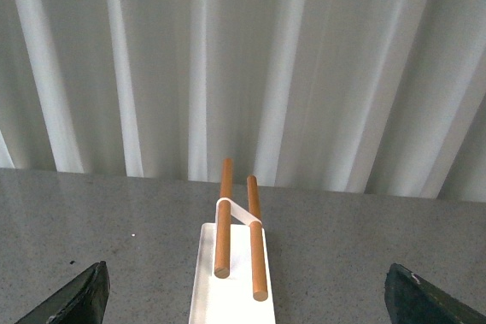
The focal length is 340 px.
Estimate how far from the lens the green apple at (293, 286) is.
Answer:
Not in the image.
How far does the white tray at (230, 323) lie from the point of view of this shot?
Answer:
Approx. 0.419 m.
